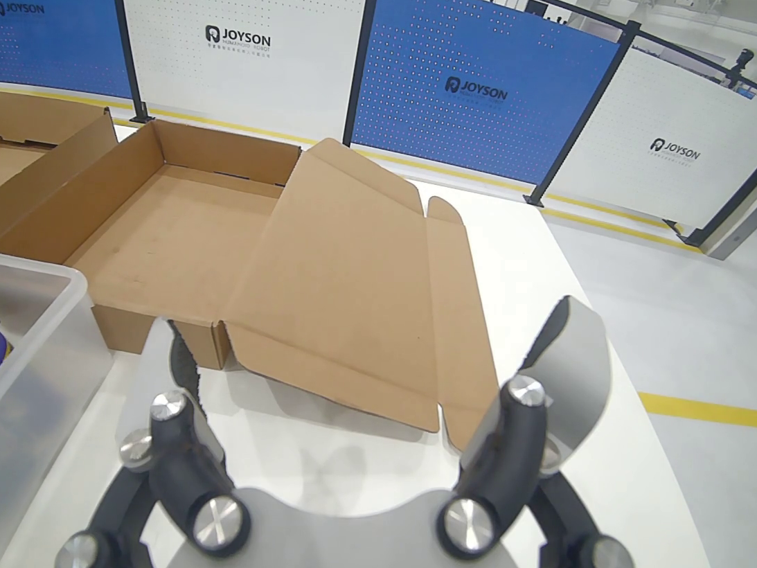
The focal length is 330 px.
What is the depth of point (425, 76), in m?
2.023
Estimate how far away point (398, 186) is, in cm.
50.4
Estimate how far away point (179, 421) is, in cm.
7.6
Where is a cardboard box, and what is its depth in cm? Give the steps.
Position in the image: (314, 268)
Edges: (52, 194), (483, 318)
Size in the image = sqrt((483 - 52)^2 + (318 - 194)^2) = 448 px
True size ≈ 48.2 cm
Depth = focal length * true size / size in the image = 330 * 48.2 / 448 = 35.5 cm
